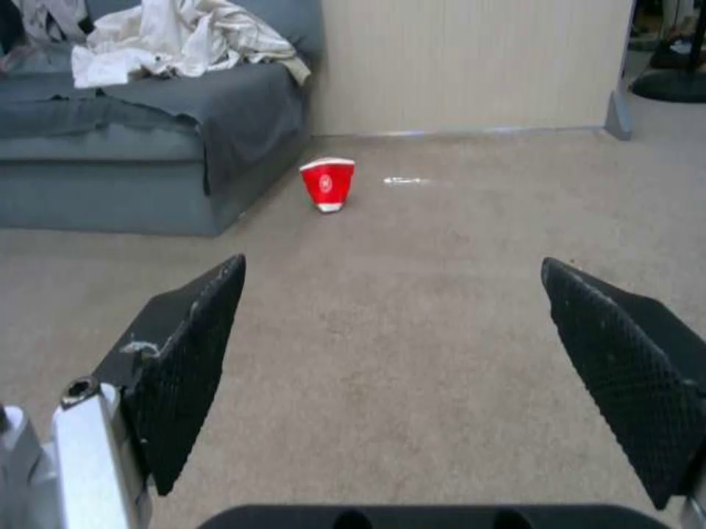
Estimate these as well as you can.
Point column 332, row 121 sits 152.9 cm from the camera.
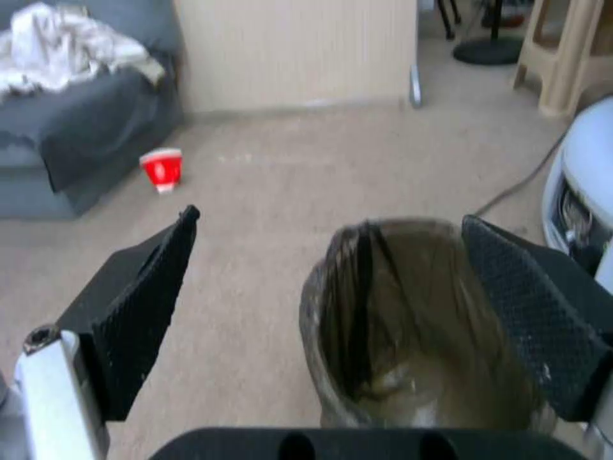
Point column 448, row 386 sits 44.8 cm from the camera.
